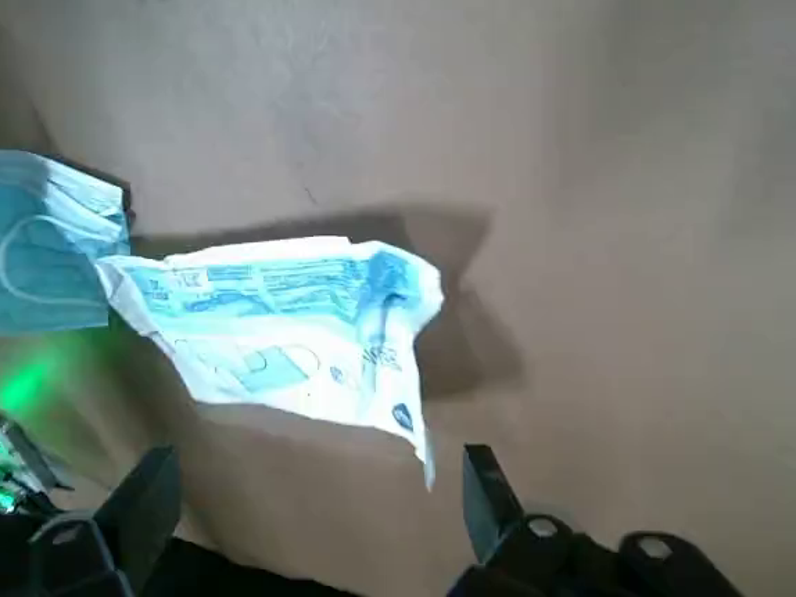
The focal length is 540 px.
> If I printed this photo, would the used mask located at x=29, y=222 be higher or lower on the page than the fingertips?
Higher
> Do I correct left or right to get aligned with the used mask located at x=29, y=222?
Left
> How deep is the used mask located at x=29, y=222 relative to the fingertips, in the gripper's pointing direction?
0.16 meters
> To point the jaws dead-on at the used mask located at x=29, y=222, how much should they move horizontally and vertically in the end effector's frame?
Left: 0.18 meters and up: 0.06 meters
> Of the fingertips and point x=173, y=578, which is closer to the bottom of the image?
Point x=173, y=578
